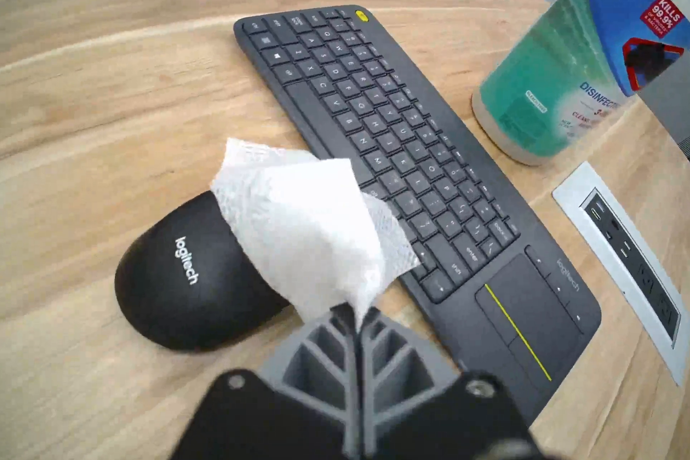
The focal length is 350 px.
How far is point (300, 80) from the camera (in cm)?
24.8
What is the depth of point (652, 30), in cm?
20.0
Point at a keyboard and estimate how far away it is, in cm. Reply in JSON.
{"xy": [496, 285], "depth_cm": 22.7}
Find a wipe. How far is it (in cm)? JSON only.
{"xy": [327, 243], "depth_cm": 12.0}
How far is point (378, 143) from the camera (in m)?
0.24
